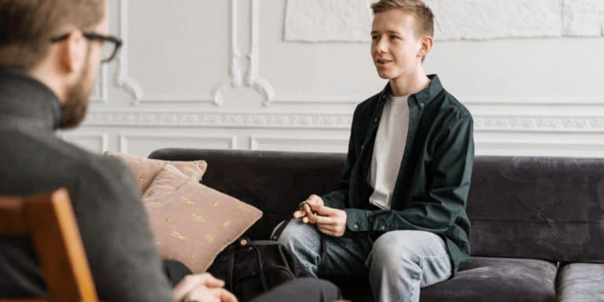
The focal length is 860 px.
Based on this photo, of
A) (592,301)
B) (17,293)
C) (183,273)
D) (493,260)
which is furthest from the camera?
(493,260)

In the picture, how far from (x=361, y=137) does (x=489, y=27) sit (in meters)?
1.52

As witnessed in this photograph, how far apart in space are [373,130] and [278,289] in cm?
146

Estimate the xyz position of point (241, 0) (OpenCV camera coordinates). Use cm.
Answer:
(-33, -82, 470)

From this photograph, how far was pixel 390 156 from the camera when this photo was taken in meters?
2.92

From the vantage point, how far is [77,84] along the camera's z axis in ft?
4.00

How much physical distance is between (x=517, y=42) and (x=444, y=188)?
1.77m

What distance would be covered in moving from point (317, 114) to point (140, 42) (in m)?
1.14

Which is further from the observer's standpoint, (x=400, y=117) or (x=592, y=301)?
(x=400, y=117)

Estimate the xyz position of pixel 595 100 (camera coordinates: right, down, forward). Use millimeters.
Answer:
(1406, -239, 4137)

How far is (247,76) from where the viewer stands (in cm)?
469

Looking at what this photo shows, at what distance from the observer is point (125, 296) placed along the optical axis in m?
1.11

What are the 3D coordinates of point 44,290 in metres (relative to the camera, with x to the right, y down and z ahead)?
(-0.32, 0.18, 1.09)

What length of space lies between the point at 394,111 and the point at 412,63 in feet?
0.57

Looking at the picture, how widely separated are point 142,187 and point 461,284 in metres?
1.25

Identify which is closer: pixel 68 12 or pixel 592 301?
pixel 68 12

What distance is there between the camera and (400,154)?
114 inches

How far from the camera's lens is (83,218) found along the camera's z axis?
3.51 feet

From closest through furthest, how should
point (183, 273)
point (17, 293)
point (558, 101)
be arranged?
point (17, 293), point (183, 273), point (558, 101)

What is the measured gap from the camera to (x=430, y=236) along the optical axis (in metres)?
2.65

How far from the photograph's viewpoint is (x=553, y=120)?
4.20m

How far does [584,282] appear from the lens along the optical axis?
103 inches

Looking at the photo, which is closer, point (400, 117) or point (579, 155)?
point (400, 117)
